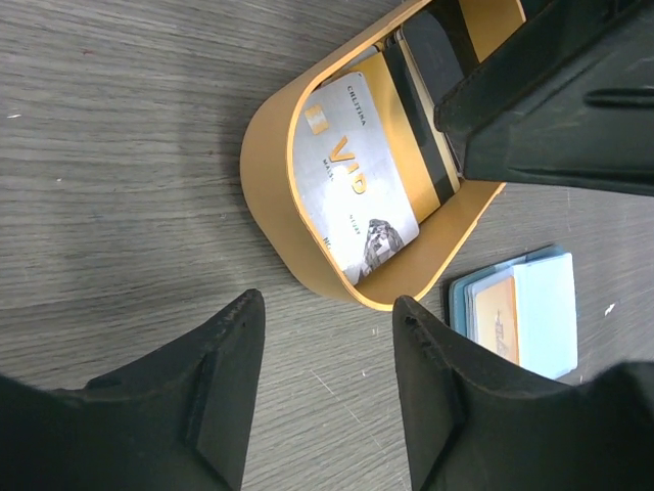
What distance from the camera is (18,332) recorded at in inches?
5.41

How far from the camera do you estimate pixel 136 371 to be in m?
0.080

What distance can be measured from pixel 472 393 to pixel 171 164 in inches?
5.49

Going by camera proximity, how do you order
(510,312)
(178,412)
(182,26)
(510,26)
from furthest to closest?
(510,312) → (510,26) → (182,26) → (178,412)

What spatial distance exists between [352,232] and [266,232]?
0.044 m

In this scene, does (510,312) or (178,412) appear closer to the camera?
(178,412)

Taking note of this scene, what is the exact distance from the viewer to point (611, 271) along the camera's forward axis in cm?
44.7

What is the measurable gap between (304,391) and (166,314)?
0.076 m

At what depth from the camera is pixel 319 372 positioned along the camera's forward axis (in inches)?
8.32

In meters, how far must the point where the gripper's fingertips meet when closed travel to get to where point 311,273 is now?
0.029

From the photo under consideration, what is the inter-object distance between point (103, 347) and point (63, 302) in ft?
0.067

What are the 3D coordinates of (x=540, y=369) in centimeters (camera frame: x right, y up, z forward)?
(15.8, -9.2, 32.2)

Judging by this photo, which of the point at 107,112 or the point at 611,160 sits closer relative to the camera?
the point at 611,160

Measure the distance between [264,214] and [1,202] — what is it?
0.083m

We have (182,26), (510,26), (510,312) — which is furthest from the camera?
(510,312)

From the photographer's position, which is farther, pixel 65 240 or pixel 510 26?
pixel 510 26

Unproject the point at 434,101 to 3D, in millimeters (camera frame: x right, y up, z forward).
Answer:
(56, 75, 229)

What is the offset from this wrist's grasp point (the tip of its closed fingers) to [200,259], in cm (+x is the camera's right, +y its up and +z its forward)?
(-4.9, 1.3, 2.4)

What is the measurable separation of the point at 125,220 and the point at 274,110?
65mm

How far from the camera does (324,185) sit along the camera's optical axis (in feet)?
0.630

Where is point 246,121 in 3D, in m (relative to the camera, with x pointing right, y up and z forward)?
(-0.033, 0.052, 0.185)

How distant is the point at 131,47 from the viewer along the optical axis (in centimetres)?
15.6

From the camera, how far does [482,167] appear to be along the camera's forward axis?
125 mm

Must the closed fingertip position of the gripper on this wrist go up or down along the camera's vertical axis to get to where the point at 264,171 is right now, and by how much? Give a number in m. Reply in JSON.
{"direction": "up", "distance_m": 0.045}

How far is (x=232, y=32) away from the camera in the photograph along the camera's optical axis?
7.07 inches

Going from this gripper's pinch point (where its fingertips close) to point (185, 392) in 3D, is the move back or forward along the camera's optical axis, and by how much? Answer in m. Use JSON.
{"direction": "back", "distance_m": 0.079}

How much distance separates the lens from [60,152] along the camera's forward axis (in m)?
0.143
